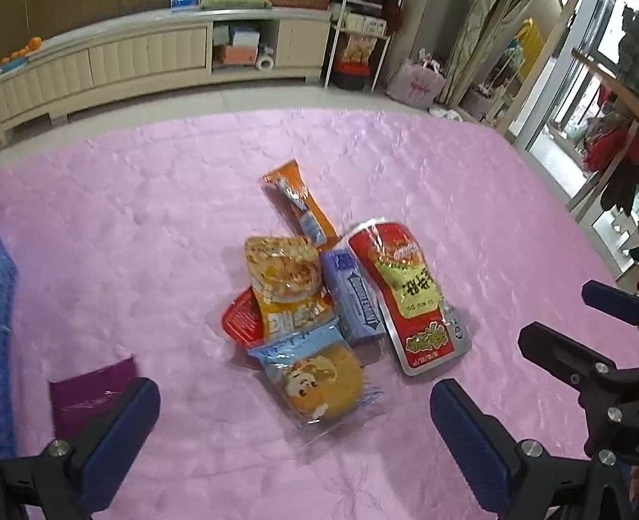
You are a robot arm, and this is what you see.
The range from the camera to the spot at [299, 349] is 21 centimetres.
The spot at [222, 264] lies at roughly 28 centimetres from the camera.
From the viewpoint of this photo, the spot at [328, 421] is 21 centimetres away.
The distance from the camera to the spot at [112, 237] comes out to 27 centimetres.
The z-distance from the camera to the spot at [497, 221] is 39 centimetres.
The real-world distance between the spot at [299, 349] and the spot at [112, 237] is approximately 22 centimetres.
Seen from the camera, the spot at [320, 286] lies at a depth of 25 centimetres.
